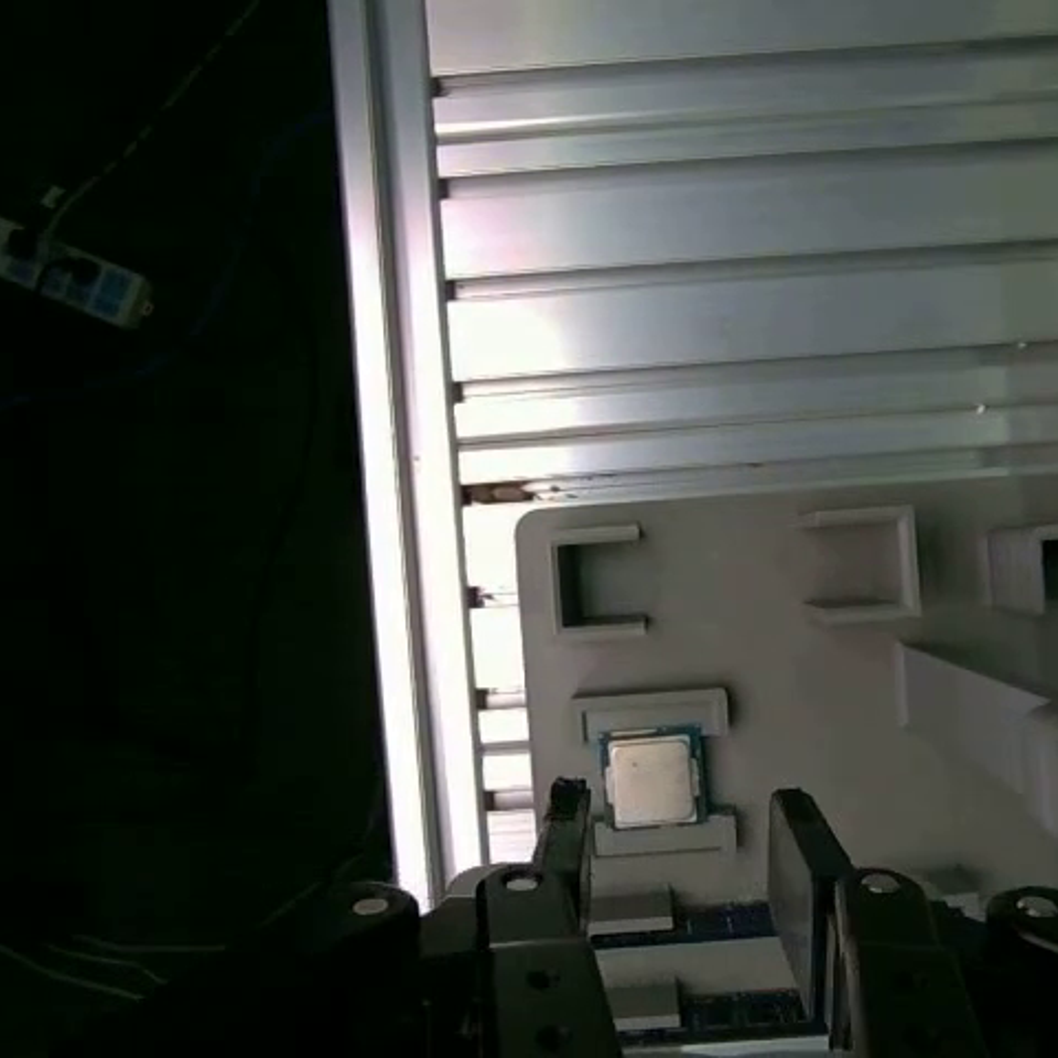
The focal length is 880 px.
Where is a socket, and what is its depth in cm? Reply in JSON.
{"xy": [91, 285], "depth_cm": 114.2}
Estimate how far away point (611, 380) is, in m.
0.340
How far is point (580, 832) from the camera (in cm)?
13.3
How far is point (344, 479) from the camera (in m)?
1.166
